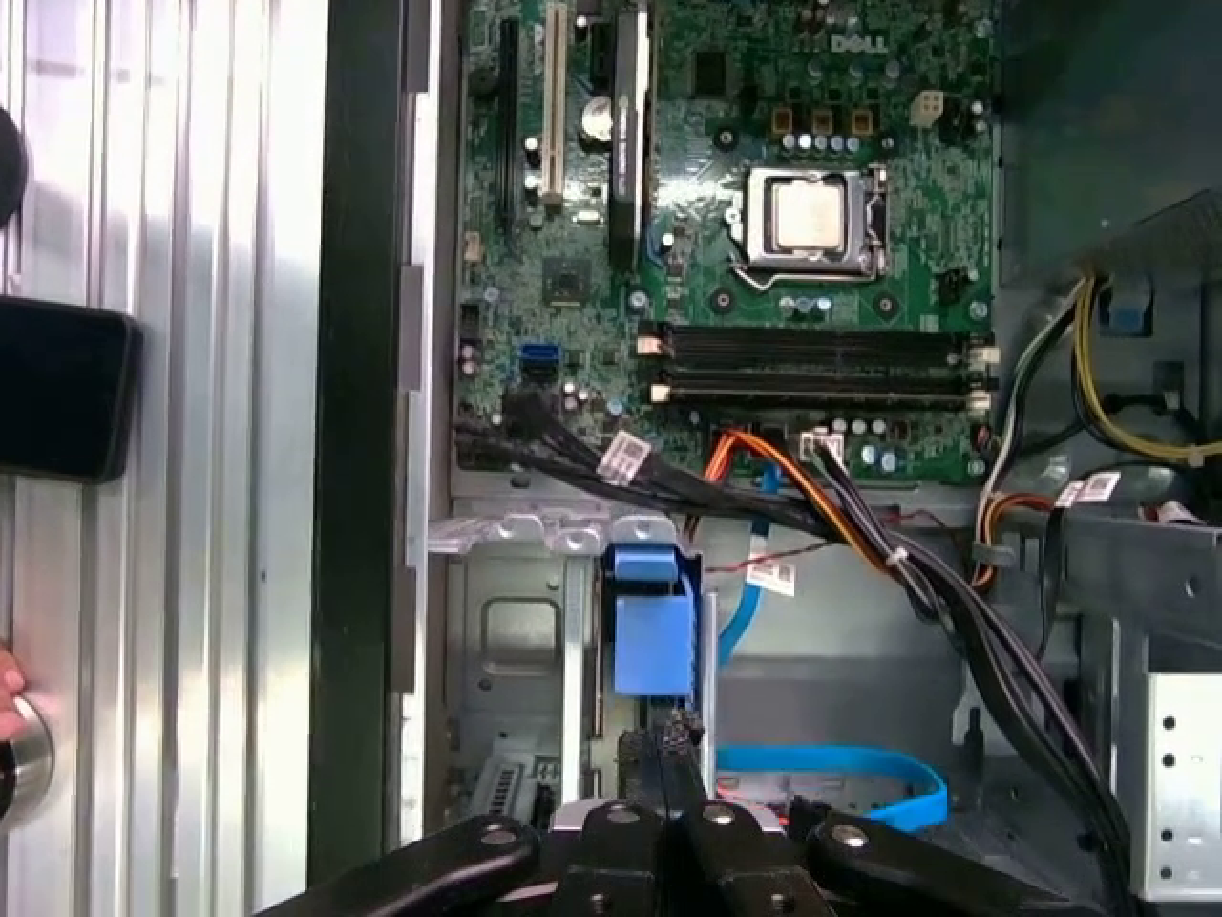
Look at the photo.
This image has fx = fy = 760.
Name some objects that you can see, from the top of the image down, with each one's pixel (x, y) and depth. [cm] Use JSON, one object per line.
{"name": "green computer motherboard", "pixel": [686, 220], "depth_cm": 34.3}
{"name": "black smartphone", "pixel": [69, 375], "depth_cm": 34.4}
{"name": "blue flat cable", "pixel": [751, 597], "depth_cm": 29.6}
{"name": "blue plastic drive bracket", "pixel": [655, 635], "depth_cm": 20.2}
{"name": "blue flat cable", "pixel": [928, 809], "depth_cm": 18.9}

